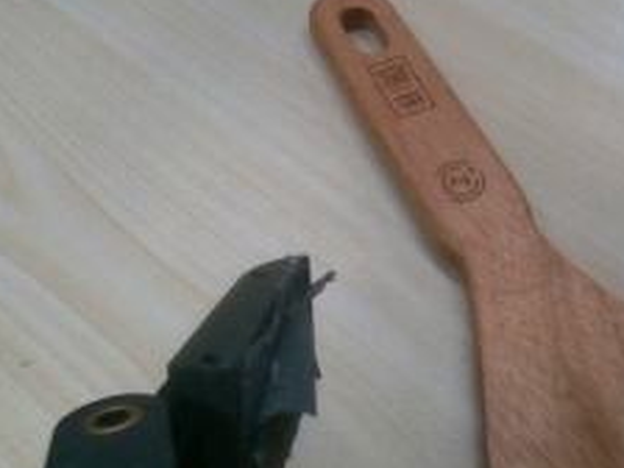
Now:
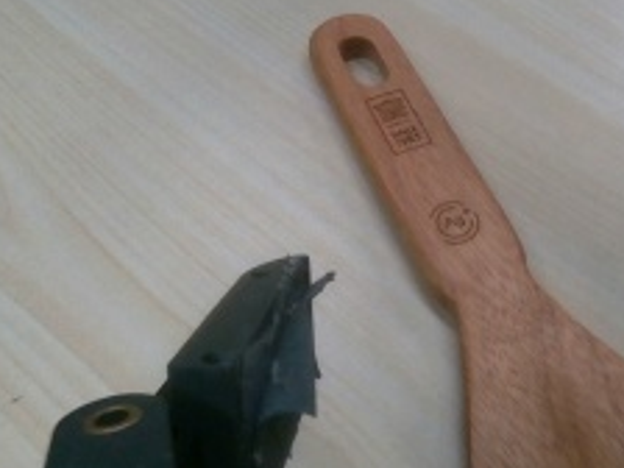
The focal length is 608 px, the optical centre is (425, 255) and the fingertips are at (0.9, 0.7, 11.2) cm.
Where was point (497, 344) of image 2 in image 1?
[506, 296]
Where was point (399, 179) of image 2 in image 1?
[404, 141]
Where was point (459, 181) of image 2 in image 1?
[464, 142]
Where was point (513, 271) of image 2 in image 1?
[520, 226]
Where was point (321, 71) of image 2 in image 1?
[322, 40]
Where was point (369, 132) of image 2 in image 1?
[372, 97]
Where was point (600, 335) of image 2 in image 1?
[608, 287]
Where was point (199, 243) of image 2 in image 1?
[205, 209]
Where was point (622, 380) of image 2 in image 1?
out of view
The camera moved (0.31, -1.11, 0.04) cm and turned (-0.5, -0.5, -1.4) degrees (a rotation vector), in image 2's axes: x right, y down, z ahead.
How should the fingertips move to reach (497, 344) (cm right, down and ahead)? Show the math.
Same point in image 1: (506, 296)
Lens distortion: small
With the camera's turn undone = (506, 296) rotated by (0.5, 0.5, 1.4) degrees = (510, 293)
Disparity in y = 293 − 344 = -51 px
Pixels from centre = 293 − 255 = 38 px
Depth = (focal length × move down − pixels from centre × move ahead) ÷ disparity = (608 × (-1.11) − 38 × 0.04) ÷ (-51) = (-674.88 − 1.52) ÷ (-51) = -676.4 ÷ (-51) = 13.3 cm
Right of the camera = (x − centre x) × depth ÷ focal length = (497 − 425) × 13.3 ÷ 608 = 1.6 cm
Down from the camera = (y − centre y) × depth ÷ focal length = (344 − 255) × 13.3 ÷ 608 = 1.9 cm
Offset = (right, down, depth) − fingertips = (1.6, 1.9, 13.3) − (0.9, 0.7, 11.2) = (0.7, 1.2, 2.1) cm
Between the fingers? no
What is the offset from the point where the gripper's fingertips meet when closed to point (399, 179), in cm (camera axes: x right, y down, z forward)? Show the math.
Same point in image 1: (404, 141)
Lens distortion: small
With the camera's turn undone = (404, 141) rotated by (0.5, 0.5, 1.4) degrees = (412, 135)
Disparity in y = 135 − 179 = -44 px
Pixels from centre = 135 − 255 = -120 px
Depth = (focal length × move down − pixels from centre × move ahead) ÷ disparity = (608 × (-1.11) − (-120) × 0.04) ÷ (-44) = (-674.88 − (-4.8)) ÷ (-44) = -670.08 ÷ (-44) = 15.2 cm
Right of the camera = (x − centre x) × depth ÷ focal length = (399 − 425) × 15.2 ÷ 608 = -0.7 cm
Down from the camera = (y − centre y) × depth ÷ focal length = (179 − 255) × 15.2 ÷ 608 = -1.9 cm
Offset = (right, down, depth) − fingertips = (-0.7, -1.9, 15.2) − (0.9, 0.7, 11.2) = (-1.6, -2.6, 4.0) cm
Between the fingers? no
